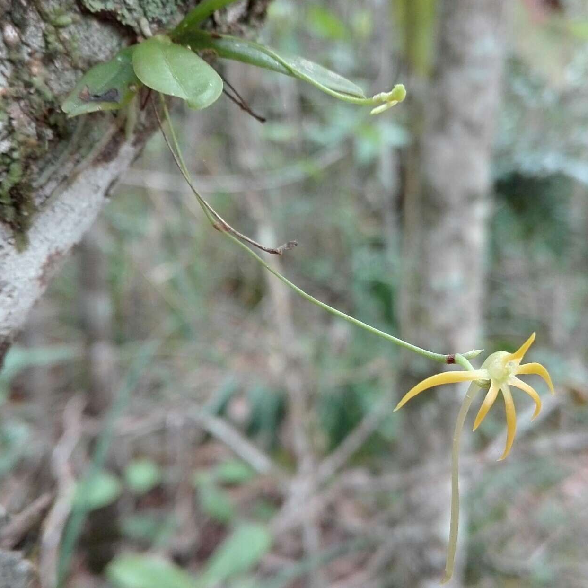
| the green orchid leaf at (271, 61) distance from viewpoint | 191mm |
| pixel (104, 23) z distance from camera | 184mm |
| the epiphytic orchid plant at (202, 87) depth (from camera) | 176mm |
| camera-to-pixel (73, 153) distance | 194mm |
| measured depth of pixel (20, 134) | 180mm |
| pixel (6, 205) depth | 186mm |
